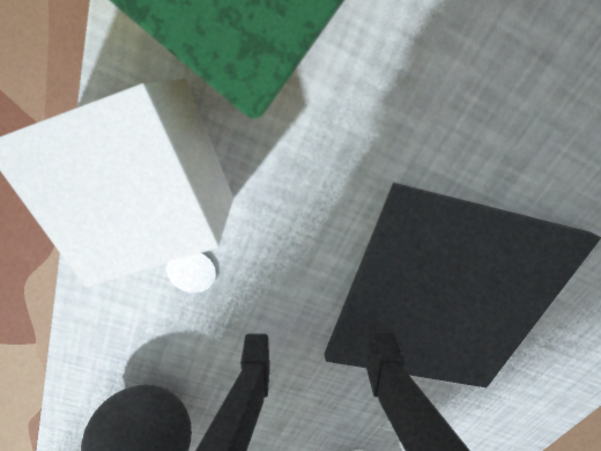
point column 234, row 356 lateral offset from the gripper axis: Left: 3.6 cm
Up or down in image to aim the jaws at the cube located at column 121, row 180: Up
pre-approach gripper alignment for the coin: Left: 4.7 cm and up: 2.9 cm
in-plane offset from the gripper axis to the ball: Left: 6.8 cm and down: 2.5 cm
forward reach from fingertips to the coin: 1.1 cm
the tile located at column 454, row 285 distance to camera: 13.3 cm
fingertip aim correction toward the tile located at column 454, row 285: Right: 5.2 cm and up: 2.3 cm
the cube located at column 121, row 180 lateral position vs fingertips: Left: 4.9 cm
